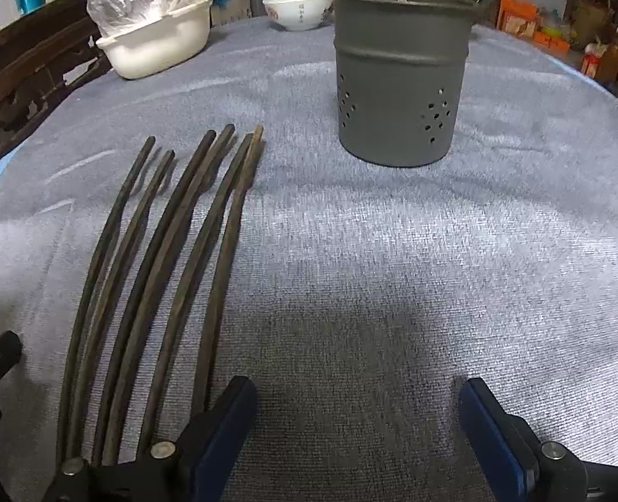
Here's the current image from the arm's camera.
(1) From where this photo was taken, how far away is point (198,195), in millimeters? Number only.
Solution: 190
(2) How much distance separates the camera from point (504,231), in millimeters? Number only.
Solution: 156
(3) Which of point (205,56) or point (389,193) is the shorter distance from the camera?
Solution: point (389,193)
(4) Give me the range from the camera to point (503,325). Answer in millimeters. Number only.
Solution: 125
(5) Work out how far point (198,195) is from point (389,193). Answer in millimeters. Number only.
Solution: 108
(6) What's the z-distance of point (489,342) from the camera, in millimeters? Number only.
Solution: 122
